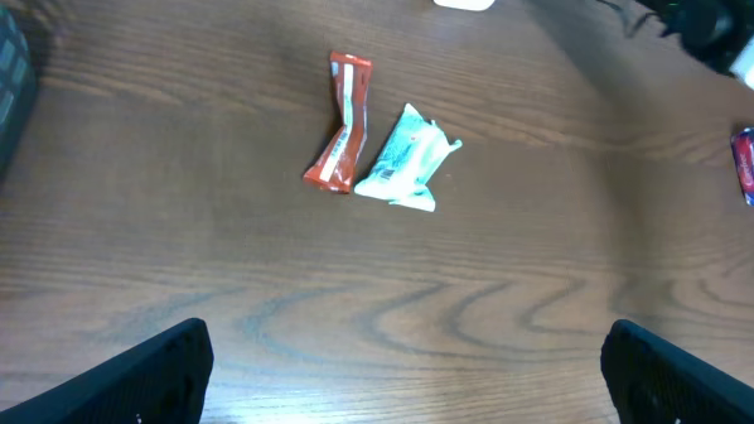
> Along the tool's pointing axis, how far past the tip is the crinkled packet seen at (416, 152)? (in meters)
Approx. 0.351 meters.
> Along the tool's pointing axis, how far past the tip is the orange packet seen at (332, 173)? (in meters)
Approx. 0.327 meters.
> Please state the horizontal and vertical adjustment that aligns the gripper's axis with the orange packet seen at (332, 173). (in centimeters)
Left by 7.9 centimeters, then down by 9.5 centimeters.
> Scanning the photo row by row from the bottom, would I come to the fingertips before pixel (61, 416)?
No.
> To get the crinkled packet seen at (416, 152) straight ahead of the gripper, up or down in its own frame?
Down.
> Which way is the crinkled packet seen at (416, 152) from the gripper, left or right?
Right.
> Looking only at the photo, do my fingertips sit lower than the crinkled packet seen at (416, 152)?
Yes.
